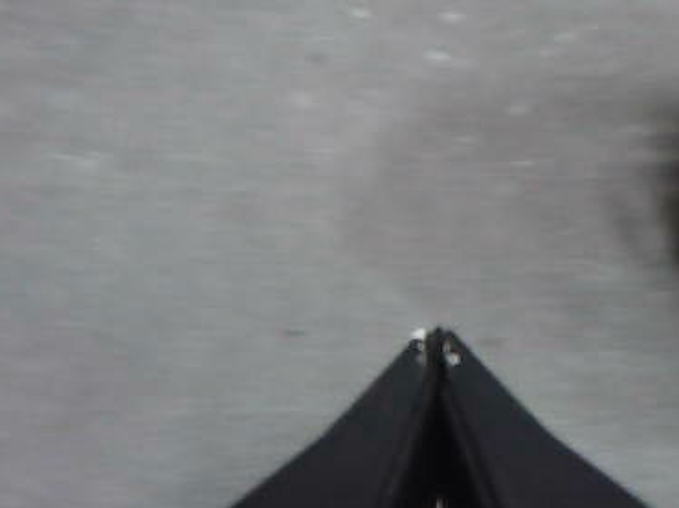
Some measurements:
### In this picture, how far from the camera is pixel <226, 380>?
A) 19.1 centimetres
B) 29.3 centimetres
B

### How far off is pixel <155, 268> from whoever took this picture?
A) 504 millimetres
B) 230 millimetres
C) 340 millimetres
C

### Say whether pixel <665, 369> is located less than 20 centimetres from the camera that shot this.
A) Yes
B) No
B

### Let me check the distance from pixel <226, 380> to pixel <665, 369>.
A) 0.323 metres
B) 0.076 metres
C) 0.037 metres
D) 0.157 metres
D

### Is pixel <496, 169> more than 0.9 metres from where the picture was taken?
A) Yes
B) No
B

